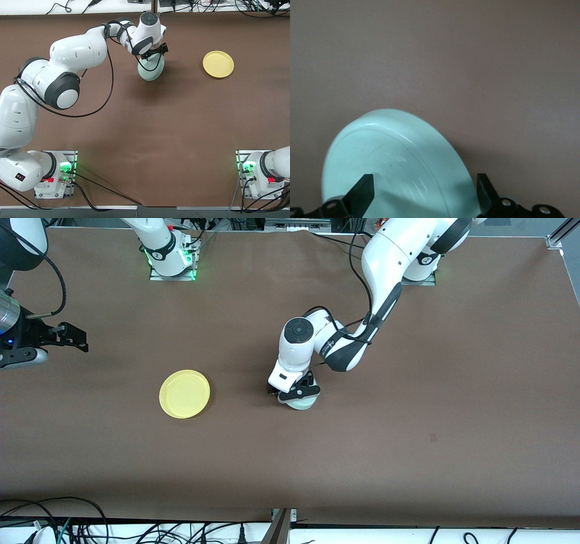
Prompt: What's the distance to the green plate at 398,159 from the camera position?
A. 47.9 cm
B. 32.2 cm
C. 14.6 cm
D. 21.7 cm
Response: C

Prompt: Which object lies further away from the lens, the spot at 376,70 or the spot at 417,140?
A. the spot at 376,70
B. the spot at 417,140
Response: A

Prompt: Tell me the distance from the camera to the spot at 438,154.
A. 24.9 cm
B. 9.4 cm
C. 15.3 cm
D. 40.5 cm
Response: C

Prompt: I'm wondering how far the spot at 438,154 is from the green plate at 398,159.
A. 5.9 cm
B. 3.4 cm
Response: B

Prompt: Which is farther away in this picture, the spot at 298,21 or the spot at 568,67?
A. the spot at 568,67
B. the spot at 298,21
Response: A

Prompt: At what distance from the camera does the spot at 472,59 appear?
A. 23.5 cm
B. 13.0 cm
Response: A

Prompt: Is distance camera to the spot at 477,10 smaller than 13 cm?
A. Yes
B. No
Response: B

